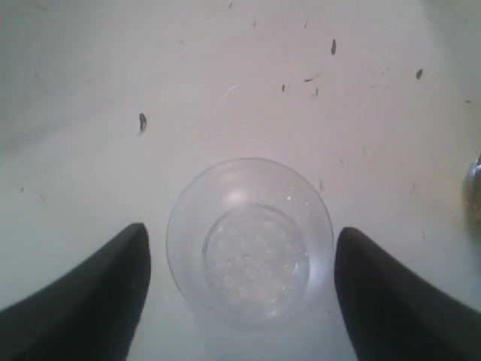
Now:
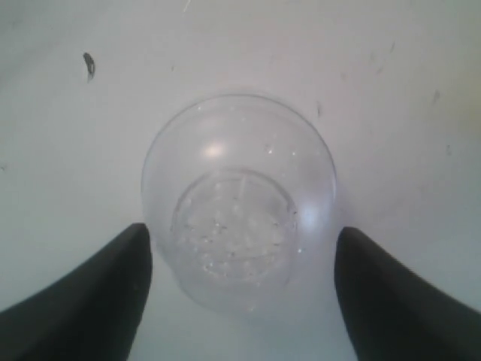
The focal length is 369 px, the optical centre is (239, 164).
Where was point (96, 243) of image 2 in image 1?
hidden
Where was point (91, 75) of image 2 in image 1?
[141, 131]
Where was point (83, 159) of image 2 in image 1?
[116, 198]
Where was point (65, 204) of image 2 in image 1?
[90, 237]
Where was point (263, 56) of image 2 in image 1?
[281, 136]
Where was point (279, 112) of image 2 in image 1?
[289, 180]
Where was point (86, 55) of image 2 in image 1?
[141, 115]
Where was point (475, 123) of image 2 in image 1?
[444, 211]
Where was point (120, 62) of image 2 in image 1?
[168, 124]
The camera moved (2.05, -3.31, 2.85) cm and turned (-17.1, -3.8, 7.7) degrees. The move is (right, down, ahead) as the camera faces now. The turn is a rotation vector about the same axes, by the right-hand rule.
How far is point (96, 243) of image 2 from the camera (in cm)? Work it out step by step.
Same point in image 1: hidden, so can't triangulate
Depth by eye ≈ 19.1 cm
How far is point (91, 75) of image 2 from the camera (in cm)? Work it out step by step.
Same point in image 1: (141, 131)
Lens distortion: small
Without the rotation = (141, 131) rotated by (17.1, 3.8, -7.7) degrees = (150, 28)
Parallax in x = 150 − 91 = 59 px
Pixels from centre = 150 − 239 = -89 px
Depth = (focal length × move right − pixels from centre × move ahead) / parallax = (369 × 2.05 − (-89) × 2.85) / 59 = (756.45 − (-253.65)) / 59 = 1010.1 / 59 = 17.1 cm
